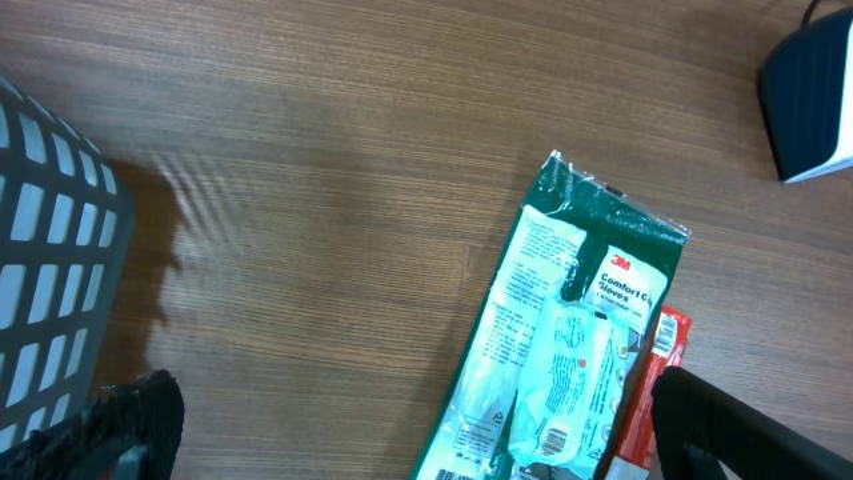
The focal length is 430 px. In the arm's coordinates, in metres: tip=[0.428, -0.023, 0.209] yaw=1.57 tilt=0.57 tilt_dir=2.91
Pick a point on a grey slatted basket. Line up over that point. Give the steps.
Grey slatted basket: pixel (67, 202)
Going straight down, the gripper lands at: (381, 318)
Error right in the image ≈ -0.154 m
Error up in the image ≈ 0.062 m
Image right, in the arm's axes = (cos(yaw), sin(yaw)) = (cos(1.57), sin(1.57)) = (0.001, 1.000)
Image up, in the arm's axes = (-sin(yaw), cos(yaw)) = (-1.000, 0.001)
Move = error right * image right + error up * image up = -0.154 * (0.001, 1.000) + 0.062 * (-1.000, 0.001) = (-0.062, -0.154) m
Target = tip + move = (0.428, -0.023) + (-0.062, -0.154) = (0.366, -0.177) m
Distance to move = sqrt((-0.062)^2 + (-0.154)^2) = 0.166 m
Lined up before the move (within 0.02 m)? 0.166 >= 0.02, so no
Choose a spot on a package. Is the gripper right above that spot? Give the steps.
Package: pixel (581, 228)
Going straight down, the gripper lands at: (381, 318)
Error right in the image ≈ 0.148 m
Error up in the image ≈ 0.067 m
Image right, in the arm's axes = (cos(yaw), sin(yaw)) = (cos(1.57), sin(1.57)) = (0.001, 1.000)
Image up, in the arm's axes = (-sin(yaw), cos(yaw)) = (-1.000, 0.001)
Move = error right * image right + error up * image up = 0.148 * (0.001, 1.000) + 0.067 * (-1.000, 0.001) = (-0.067, 0.148) m
Target = tip + move = (0.428, -0.023) + (-0.067, 0.148) = (0.361, 0.125) m
Distance to move = sqrt((-0.067)^2 + 0.148^2) = 0.162 m
Lined up (within 0.02 m)? 0.162 >= 0.02, so no
